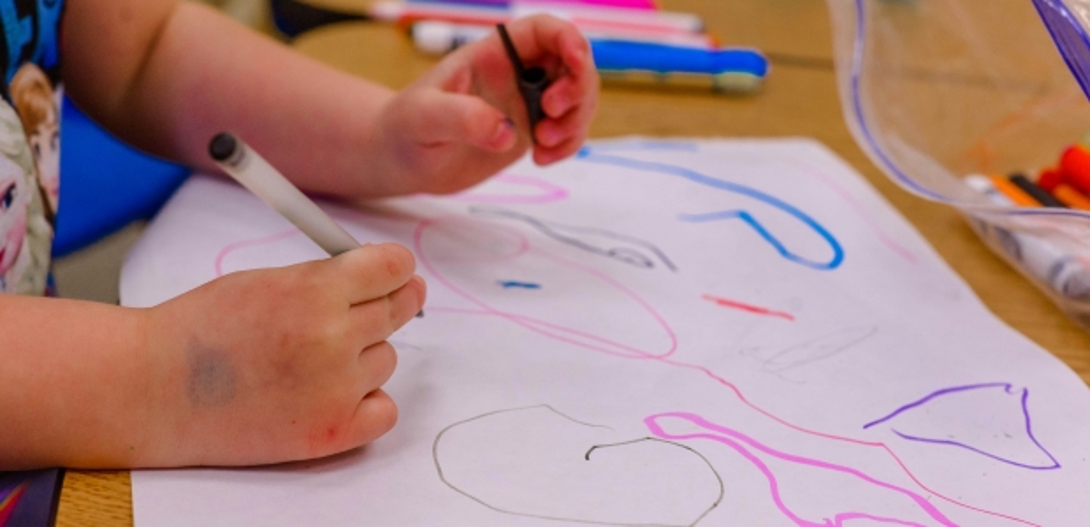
### Give an estimate of the distance between the gray marker seen at (280,194) and the blue capped marker seen at (683,64). Report lengths in millimetres.
roughly 330 mm

### Tell which is farther away: the blue capped marker seen at (683,64) or the gray marker seen at (280,194).
the blue capped marker

### When you look at this photo, can you tell me which of the two, point (600,188) or point (507,274), is positioned farther away from the camera that took it?
point (600,188)

